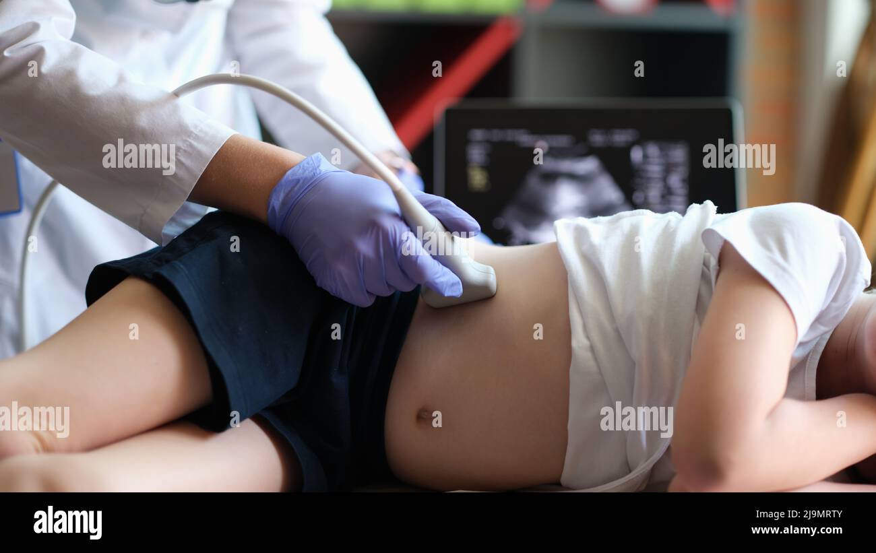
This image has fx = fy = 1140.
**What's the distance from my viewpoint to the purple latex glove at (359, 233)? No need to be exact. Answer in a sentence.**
It's roughly 797 millimetres from the lens.

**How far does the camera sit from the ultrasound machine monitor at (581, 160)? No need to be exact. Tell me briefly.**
1443 millimetres, roughly.

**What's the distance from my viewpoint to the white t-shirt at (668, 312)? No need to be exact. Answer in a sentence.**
I'd estimate 804 millimetres.

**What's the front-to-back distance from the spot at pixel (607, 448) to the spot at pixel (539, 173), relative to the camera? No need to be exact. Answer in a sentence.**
It's 637 millimetres deeper.

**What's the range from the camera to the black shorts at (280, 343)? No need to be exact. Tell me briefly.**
Approximately 788 millimetres.

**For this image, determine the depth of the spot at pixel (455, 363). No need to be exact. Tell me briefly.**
Depth: 833 millimetres.

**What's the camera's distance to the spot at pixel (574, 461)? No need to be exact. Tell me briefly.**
About 814 millimetres.

